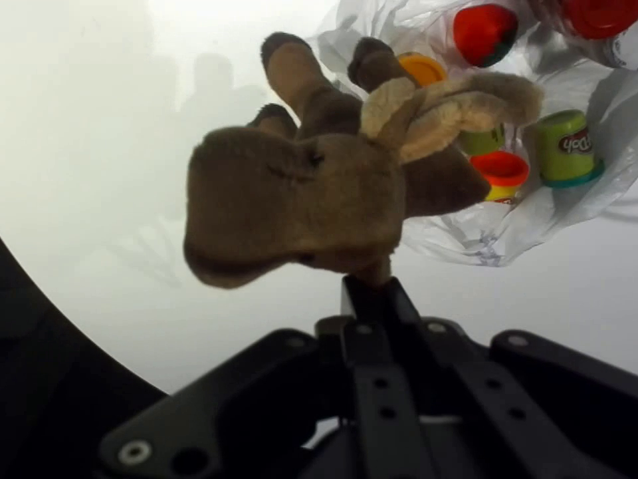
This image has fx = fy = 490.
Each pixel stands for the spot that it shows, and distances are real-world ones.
How much is the distance from pixel (171, 40) to pixel (288, 349)?
The direct distance between pixel (171, 40) and pixel (288, 349) works out to 40.6 centimeters.
Is pixel (288, 349) or is pixel (44, 40) the farther one from the camera?
In this photo, of pixel (288, 349) and pixel (44, 40), the more distant one is pixel (44, 40).
Need to know the nearer one: pixel (171, 40) or pixel (468, 295).
Of pixel (171, 40) and pixel (468, 295), the camera is closer to pixel (171, 40).
please estimate depth for pixel (163, 66)
Along the camera's viewing axis, pixel (163, 66) is 45.3 centimeters out.
Which is farther away in this picture, pixel (387, 269) or pixel (514, 342)?
Comparing how far pixel (387, 269) and pixel (514, 342) are from the camera, the farther is pixel (387, 269).
Tell me how far it is between pixel (468, 295) and pixel (387, 269).
A string stretched from pixel (468, 295) to pixel (387, 269) would measure 45.7 centimeters.
